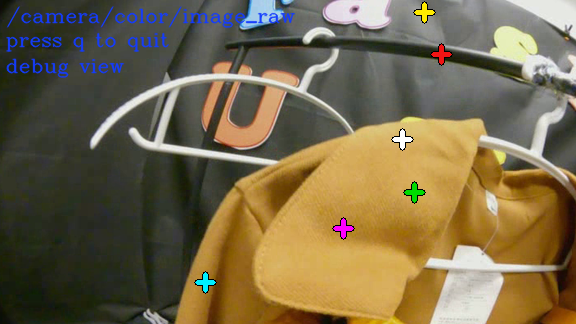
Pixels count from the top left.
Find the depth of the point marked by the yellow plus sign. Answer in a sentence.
The point marked by the yellow plus sign appears at a camera distance of 611 mm.

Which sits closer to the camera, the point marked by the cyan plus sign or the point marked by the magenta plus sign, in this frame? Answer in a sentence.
In the comparison between the point marked by the cyan plus sign and the point marked by the magenta plus sign, the closer to the camera is the point marked by the magenta plus sign.

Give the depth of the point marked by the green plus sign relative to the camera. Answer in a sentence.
The distance between the lens and the point marked by the green plus sign is 98 mm.

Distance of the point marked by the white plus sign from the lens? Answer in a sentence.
The distance between the lens and the point marked by the white plus sign is 108 mm.

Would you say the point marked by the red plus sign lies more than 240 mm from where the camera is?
no

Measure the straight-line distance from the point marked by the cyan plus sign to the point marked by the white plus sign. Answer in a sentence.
The segment joining the point marked by the cyan plus sign and the point marked by the white plus sign has a length of 126 mm.

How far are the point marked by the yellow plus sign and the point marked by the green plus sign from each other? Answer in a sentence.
From the point marked by the yellow plus sign to the point marked by the green plus sign it is 821 mm.

